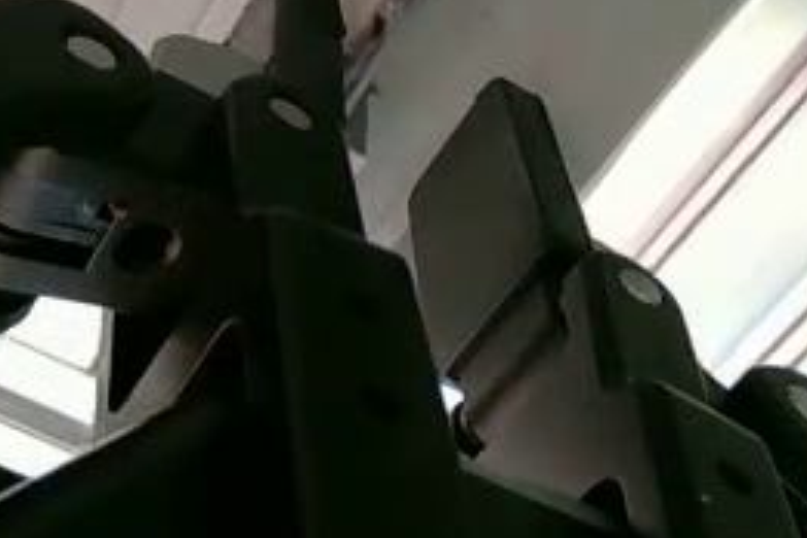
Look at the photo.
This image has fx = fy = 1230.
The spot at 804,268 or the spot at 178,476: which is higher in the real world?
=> the spot at 178,476
